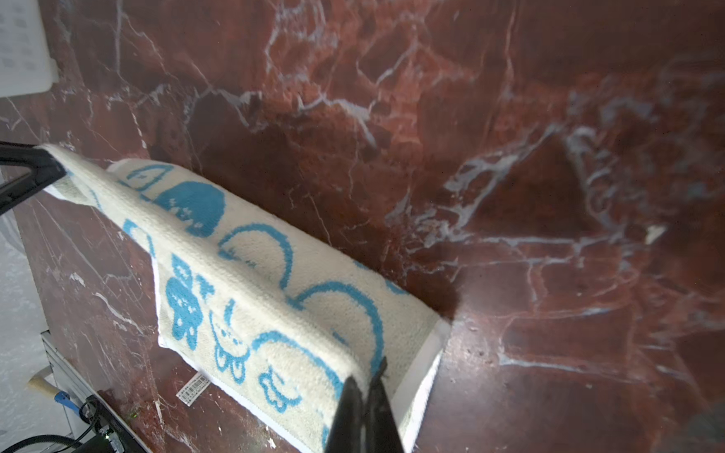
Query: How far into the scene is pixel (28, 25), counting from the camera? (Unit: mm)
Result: 246 millimeters, roughly.
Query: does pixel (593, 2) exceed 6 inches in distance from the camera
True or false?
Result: false
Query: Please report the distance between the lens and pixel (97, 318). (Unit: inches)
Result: It's roughly 15.5 inches from the lens.
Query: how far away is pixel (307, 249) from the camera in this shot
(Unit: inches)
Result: I'd estimate 5.7 inches.
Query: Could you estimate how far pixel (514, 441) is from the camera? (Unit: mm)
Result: Estimated at 140 millimeters.
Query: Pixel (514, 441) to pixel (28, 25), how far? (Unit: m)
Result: I'd say 0.472 meters.
